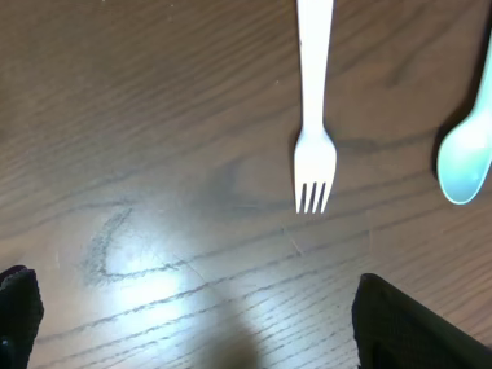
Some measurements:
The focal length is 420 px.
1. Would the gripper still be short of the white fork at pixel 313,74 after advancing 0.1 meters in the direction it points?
Yes
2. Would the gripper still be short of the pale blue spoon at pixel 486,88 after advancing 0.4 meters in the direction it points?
No
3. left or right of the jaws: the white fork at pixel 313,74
Right
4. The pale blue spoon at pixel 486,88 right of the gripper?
Yes
